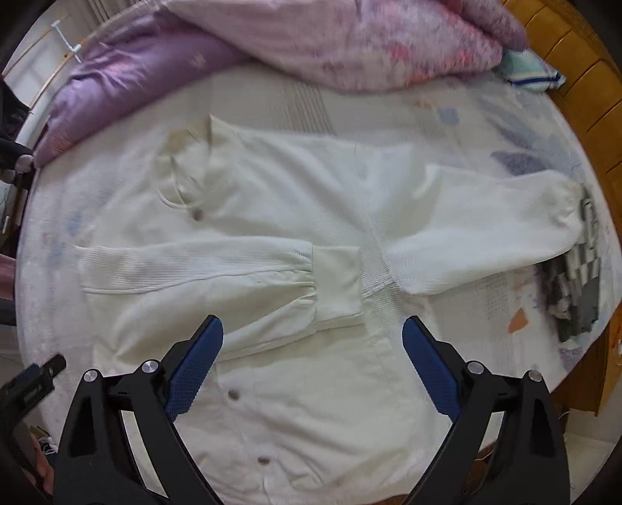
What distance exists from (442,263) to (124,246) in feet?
1.658

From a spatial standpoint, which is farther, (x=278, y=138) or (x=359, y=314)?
(x=278, y=138)

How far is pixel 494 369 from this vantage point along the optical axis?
0.937ft

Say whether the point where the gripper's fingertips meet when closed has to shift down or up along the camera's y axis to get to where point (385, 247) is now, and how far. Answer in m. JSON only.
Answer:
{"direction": "up", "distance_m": 0.047}

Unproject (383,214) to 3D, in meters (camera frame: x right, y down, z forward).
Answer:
(0.105, -0.059, 0.337)

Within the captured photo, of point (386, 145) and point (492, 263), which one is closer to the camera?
point (492, 263)

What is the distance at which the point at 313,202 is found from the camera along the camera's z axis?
33.7cm

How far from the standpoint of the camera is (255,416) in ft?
0.862

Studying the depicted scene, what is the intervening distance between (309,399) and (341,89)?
53.7 centimetres

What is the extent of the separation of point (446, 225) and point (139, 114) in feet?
2.343

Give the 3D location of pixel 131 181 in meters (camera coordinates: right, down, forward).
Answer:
(-0.348, -0.143, 0.359)

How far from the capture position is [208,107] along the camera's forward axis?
1.315 feet

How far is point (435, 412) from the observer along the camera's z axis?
27.6 centimetres

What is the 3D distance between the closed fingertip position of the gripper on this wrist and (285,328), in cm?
17.9

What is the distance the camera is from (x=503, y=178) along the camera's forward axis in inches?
14.24

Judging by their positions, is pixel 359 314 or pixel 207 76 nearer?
pixel 359 314

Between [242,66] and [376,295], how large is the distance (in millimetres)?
579

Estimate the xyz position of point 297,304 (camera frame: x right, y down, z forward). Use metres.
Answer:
(-0.016, 0.062, 0.300)

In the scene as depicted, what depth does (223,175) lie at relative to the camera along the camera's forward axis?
34.3 cm

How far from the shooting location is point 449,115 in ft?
1.308

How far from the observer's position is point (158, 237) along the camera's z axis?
33.1 cm

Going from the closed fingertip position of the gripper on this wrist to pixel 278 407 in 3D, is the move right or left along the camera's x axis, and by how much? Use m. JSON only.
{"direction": "left", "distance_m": 0.042}

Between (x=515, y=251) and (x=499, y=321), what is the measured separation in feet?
0.393

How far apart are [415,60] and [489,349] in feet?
1.898

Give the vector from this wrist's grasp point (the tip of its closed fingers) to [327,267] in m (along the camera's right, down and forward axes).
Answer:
(0.020, -0.021, 0.183)
